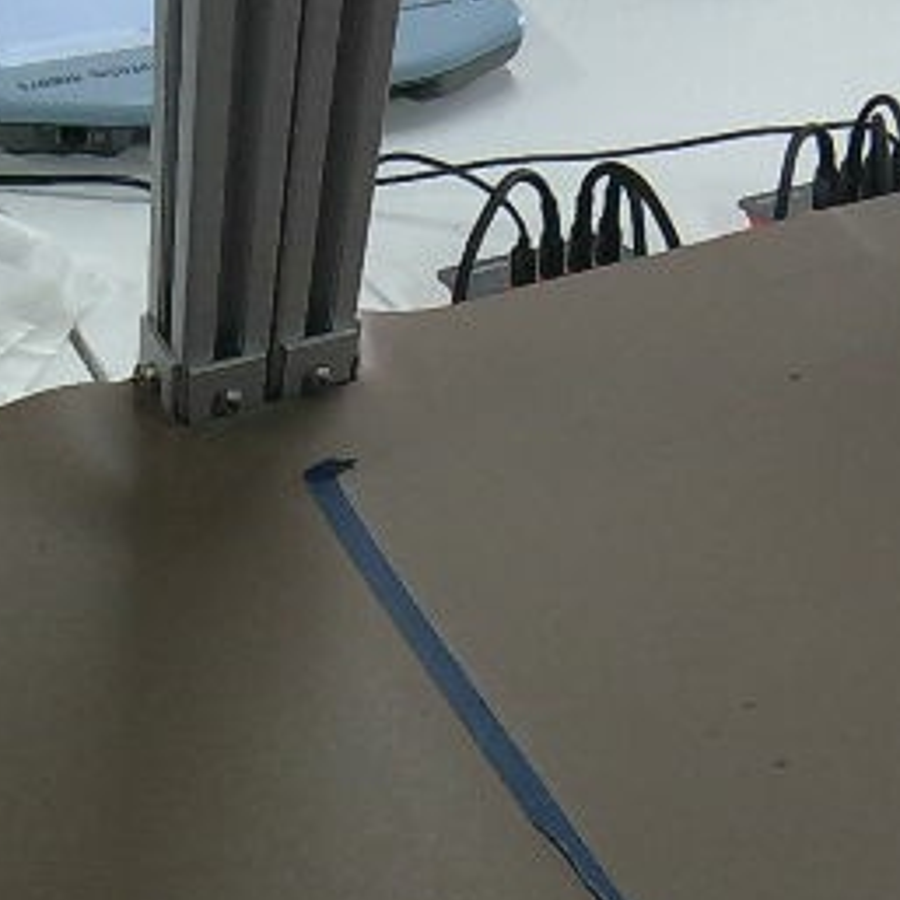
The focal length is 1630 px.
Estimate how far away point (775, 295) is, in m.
0.618
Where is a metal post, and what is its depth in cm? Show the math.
Location: (285, 103)
Edge pixels: (155, 118), (382, 127)
Apparent size = √((382 - 155)² + (127 - 118)²) = 227 px
Actual size ≈ 6.5 cm
Distance from the camera = focal length × actual size / apparent size = 1630 × 6.5 / 227 = 46.7 cm
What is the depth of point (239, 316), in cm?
50.0
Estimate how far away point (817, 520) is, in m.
0.542
